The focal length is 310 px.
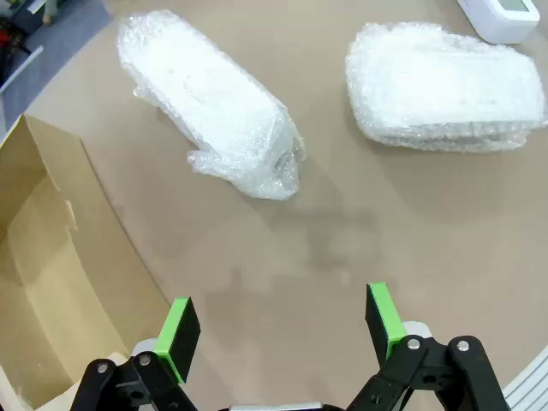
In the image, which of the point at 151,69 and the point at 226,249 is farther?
the point at 226,249

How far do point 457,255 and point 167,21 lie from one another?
0.301 meters

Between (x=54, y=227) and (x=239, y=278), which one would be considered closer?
(x=239, y=278)

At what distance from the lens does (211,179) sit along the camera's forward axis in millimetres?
266

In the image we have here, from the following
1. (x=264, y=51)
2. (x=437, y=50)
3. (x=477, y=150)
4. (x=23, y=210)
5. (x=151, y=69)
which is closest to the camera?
(x=437, y=50)

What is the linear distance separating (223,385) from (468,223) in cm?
25.6

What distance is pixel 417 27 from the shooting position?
0.168 meters

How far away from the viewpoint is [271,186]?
0.232 meters

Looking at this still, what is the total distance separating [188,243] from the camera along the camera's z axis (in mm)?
263

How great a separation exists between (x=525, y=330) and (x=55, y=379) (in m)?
0.485

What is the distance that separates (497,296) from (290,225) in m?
0.195

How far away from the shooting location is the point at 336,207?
0.247 metres

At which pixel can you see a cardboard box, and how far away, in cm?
(51, 282), 28.0 cm

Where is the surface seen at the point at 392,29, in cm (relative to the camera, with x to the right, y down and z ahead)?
(7.7, -11.9, 17.0)

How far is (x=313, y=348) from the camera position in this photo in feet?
0.781

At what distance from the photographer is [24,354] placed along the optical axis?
0.230 metres

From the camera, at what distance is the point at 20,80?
1619 millimetres

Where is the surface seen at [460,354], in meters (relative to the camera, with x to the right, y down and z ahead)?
(0.060, 0.047, 0.081)
